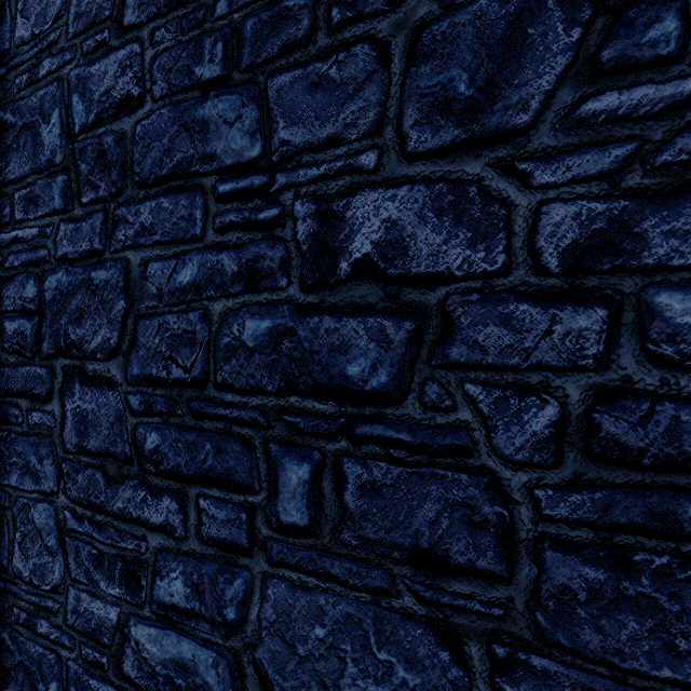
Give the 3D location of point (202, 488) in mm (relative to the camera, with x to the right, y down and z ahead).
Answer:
(-686, 686, 1657)

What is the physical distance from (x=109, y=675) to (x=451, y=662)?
1956 mm

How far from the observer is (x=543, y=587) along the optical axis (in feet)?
3.60

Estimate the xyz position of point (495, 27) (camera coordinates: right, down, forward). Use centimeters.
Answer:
(50, -107, 116)

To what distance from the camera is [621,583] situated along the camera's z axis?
40.2 inches

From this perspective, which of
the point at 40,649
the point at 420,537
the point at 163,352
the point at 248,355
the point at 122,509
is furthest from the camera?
the point at 40,649

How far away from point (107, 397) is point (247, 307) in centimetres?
107

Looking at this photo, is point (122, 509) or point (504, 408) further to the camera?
point (122, 509)

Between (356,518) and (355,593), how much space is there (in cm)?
29

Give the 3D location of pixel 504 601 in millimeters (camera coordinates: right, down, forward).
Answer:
(527, 848, 1143)

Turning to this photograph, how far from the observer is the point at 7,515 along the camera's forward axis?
233 centimetres

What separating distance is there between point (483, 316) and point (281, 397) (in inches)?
34.2

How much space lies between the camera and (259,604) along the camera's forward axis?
153 cm

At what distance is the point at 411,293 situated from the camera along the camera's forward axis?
4.16ft

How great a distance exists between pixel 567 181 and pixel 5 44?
11.9 ft

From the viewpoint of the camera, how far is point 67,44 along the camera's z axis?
210cm

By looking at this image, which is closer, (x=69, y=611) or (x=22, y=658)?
(x=69, y=611)

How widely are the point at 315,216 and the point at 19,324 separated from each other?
2.24 m

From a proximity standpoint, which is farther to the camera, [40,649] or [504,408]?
[40,649]

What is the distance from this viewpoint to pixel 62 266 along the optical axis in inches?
82.9

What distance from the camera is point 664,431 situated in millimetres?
983

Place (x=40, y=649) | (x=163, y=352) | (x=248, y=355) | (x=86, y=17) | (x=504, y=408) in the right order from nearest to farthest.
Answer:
(x=504, y=408) < (x=248, y=355) < (x=163, y=352) < (x=86, y=17) < (x=40, y=649)

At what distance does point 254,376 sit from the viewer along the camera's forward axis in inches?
60.7
